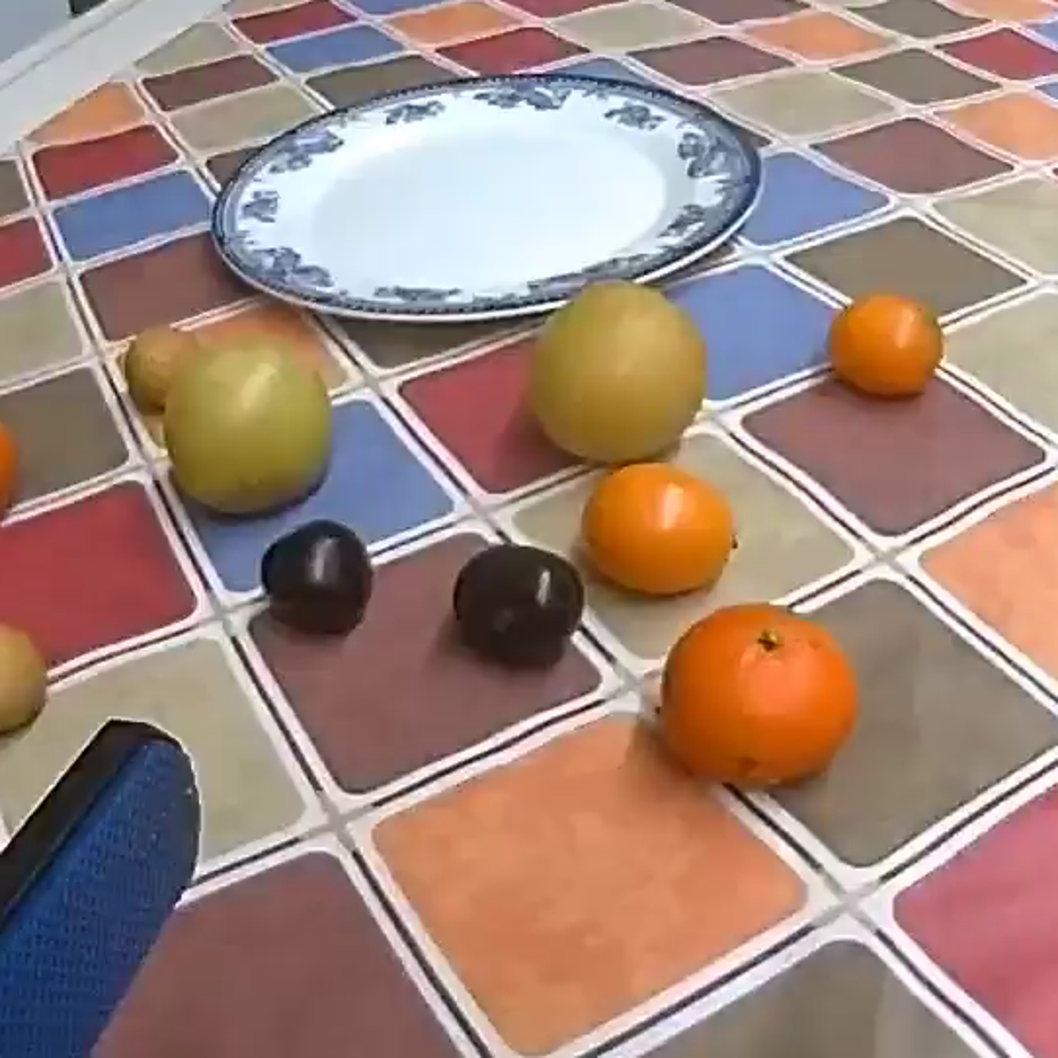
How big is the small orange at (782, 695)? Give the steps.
Actual span ~ 4.0 cm
Edges: (662, 695), (855, 695)
Span in the image = 855 - 662 = 193 px
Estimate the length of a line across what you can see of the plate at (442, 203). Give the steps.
Actual span ~ 21.5 cm
Edges: (214, 225), (758, 173)
Span in the image = sqrt((758 - 214)**2 + (225 - 173)**2) = 546 px
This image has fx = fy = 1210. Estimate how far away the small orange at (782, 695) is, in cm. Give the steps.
Distance = focal length * actual span / span in the image = 1210 * 4.0 / 193 = 25.1 cm
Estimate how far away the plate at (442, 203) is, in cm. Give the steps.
Distance = focal length * actual span / span in the image = 1210 * 21.5 / 546 = 47.6 cm
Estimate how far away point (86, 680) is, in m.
0.27
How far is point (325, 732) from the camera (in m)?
0.26
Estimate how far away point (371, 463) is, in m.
0.34
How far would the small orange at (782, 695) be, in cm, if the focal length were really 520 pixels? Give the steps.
Distance = focal length * actual span / span in the image = 520 * 4.0 / 193 = 10.8 cm
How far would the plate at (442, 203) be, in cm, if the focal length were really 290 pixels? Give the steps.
Distance = focal length * actual span / span in the image = 290 * 21.5 / 546 = 11.4 cm
